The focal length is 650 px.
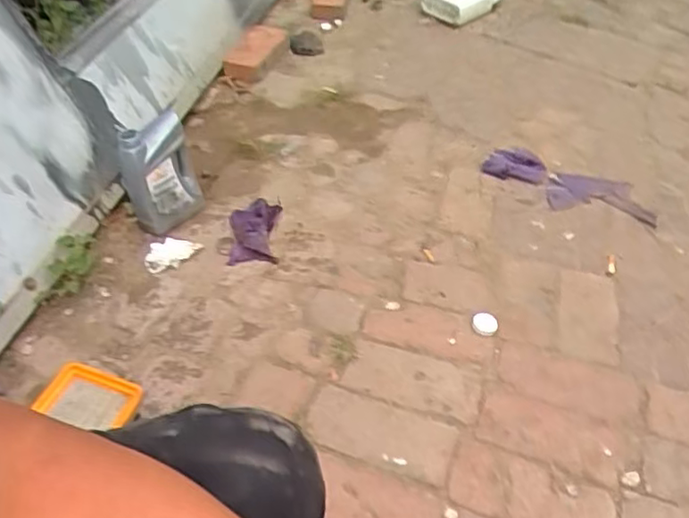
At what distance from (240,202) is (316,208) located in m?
0.16

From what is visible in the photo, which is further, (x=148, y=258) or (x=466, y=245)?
(x=466, y=245)

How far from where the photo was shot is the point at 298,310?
117.6 centimetres

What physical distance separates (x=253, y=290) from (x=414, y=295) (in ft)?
1.00

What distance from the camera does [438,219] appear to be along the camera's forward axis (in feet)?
4.61

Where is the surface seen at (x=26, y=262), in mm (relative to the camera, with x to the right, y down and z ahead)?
(-534, 5, 1087)

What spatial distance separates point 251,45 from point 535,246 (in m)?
0.82

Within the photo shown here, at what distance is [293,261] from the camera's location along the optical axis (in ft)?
4.14

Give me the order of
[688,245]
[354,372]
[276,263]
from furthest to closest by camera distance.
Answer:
[688,245], [276,263], [354,372]

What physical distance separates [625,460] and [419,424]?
0.32 m

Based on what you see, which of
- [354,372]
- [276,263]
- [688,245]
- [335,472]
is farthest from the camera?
[688,245]

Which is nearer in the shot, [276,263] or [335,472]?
[335,472]

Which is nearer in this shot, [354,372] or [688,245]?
[354,372]

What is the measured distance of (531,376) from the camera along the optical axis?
1.12 metres

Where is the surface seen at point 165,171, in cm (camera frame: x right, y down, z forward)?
(-32.8, -16.1, 118.8)

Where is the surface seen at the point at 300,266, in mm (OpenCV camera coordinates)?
(-86, 15, 1259)

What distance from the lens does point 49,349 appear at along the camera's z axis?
3.610ft

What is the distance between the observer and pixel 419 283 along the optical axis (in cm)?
125.2

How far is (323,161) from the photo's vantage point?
1.48 m

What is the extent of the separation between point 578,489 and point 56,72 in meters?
1.10

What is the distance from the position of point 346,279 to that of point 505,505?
0.49 m

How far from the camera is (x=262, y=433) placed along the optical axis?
430 millimetres

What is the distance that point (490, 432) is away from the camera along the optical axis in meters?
1.03
